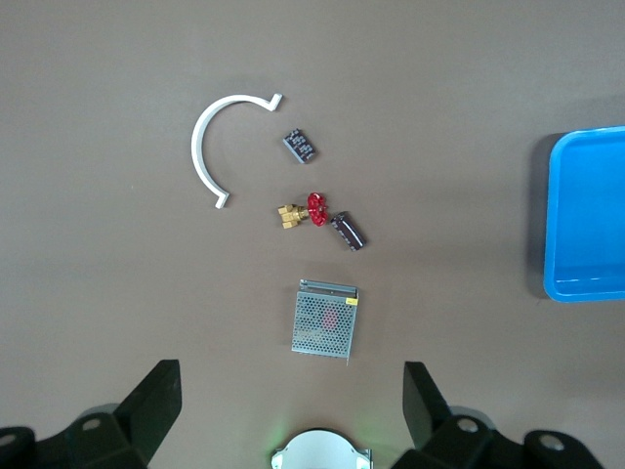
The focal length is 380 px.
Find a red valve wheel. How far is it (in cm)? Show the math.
Pixel: (317, 207)
Opposite edges: (315, 192), (319, 226)
Apparent size = √((319 - 315)² + (226 - 192)²) = 34 px
True size ≈ 5.2 cm
Depth = focal length × true size / apparent size = 380 × 5.2 / 34 = 58.1 cm
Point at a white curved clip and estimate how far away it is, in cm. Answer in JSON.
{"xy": [237, 98], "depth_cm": 56.2}
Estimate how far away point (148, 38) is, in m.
0.570
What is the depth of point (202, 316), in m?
0.679
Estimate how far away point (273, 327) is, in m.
0.675
